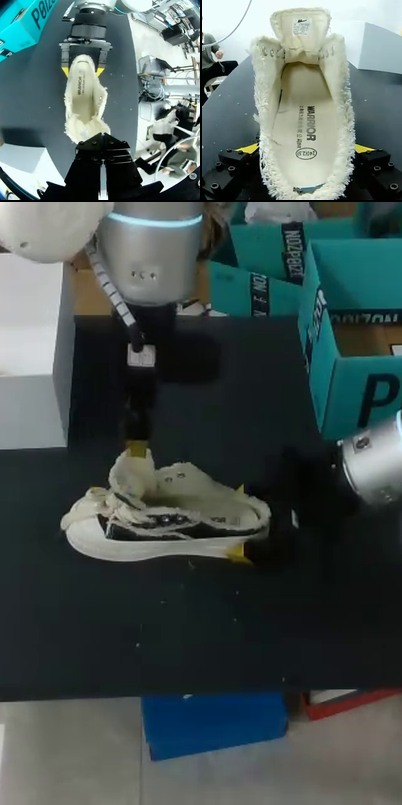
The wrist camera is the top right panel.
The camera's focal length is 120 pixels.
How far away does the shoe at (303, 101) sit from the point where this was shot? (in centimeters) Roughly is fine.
The shoe at (303, 101) sits about 14cm away.
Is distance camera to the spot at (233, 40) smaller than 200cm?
yes
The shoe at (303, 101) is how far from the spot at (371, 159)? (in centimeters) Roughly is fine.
The distance is about 10cm.
